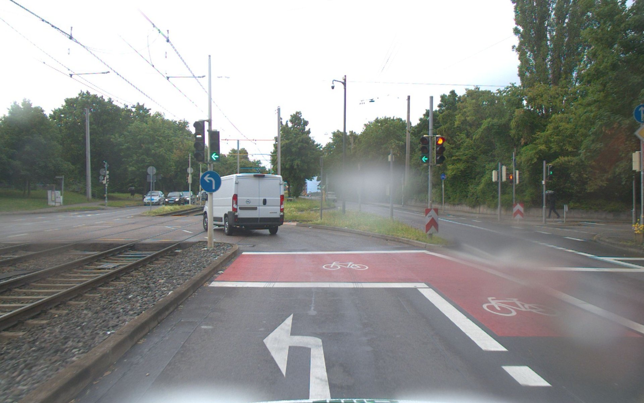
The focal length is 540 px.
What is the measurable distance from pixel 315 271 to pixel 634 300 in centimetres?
562

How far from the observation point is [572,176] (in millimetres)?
37638

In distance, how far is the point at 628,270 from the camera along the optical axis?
11497mm

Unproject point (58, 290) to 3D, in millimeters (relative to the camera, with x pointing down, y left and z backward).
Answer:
(1606, 4905, -9880)

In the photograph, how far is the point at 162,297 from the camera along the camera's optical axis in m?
7.56

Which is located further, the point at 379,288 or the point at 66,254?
the point at 66,254

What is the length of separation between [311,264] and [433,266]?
8.78 feet

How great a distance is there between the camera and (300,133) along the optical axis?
237 ft

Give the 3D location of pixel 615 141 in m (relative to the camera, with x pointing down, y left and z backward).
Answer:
(-1.92, -10.35, -19.42)

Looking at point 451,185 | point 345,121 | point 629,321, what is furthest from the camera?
point 451,185

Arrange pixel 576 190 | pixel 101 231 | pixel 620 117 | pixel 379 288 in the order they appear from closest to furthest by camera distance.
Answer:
pixel 379 288, pixel 620 117, pixel 101 231, pixel 576 190

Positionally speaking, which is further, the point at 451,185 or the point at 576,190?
the point at 451,185

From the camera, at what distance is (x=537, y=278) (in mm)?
10241

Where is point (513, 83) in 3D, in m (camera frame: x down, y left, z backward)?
(-8.06, -13.70, -39.89)

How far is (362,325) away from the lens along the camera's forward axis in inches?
256

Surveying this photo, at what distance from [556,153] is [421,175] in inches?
617

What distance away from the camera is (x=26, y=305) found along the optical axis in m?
8.52

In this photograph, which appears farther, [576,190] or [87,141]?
[87,141]

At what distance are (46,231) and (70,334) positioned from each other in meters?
19.5

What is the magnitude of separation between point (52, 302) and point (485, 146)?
40366 millimetres

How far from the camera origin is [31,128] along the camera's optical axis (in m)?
54.0

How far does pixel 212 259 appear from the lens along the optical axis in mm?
11821

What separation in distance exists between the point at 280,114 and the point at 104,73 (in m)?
45.3
